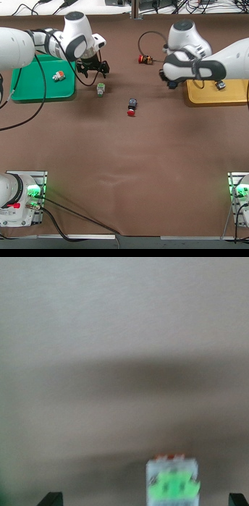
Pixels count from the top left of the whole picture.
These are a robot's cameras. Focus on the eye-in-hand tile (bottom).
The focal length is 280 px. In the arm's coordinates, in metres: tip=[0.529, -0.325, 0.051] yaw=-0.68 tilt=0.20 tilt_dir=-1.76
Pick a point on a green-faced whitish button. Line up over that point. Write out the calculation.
Green-faced whitish button: at (174, 500)
Where the gripper would land: (144, 453)
Error right in the picture ≈ 0.020 m
Error up in the picture ≈ -0.028 m
Picture right, in the arm's axes = (cos(yaw), sin(yaw)) = (cos(-0.68), sin(-0.68)) = (0.778, -0.629)
Picture up, in the arm's axes = (-sin(yaw), cos(yaw)) = (0.629, 0.778)
Move = error right × picture right + error up × picture up = 0.020 × (0.778, -0.629) + (-0.028) × (0.629, 0.778) = (-0.002, -0.034) m
Target = tip + move = (0.529, -0.325) + (-0.002, -0.034) = (0.527, -0.359) m
Length of the move = √((-0.002)² + (-0.034)²) = 0.034 m
Lined up already (within 0.02 m)? 0.034 ≥ 0.02, so no
